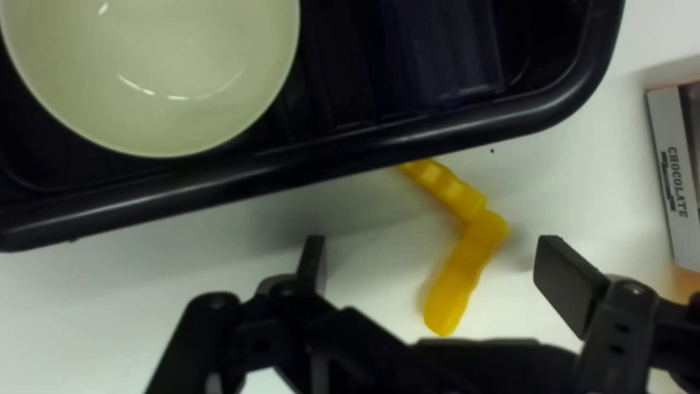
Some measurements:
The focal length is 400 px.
the depth at the black tray at (x=350, y=159)? Use a full sentence. Answer: The distance between the lens and the black tray at (x=350, y=159) is 12.9 centimetres.
distance from camera to the pale bowl at (x=159, y=71)? Use a full sentence. Answer: The pale bowl at (x=159, y=71) lies at roughly 14.2 centimetres from the camera.
please estimate depth for the point at (x=654, y=375)
Use a full sentence. Answer: The estimated depth of the point at (x=654, y=375) from the camera is 17.8 centimetres.
At what distance from the camera does the small chocolate box at (x=675, y=180) appear? Use a full sentence. Answer: From the viewpoint of this photo, the small chocolate box at (x=675, y=180) is 15.6 centimetres away.
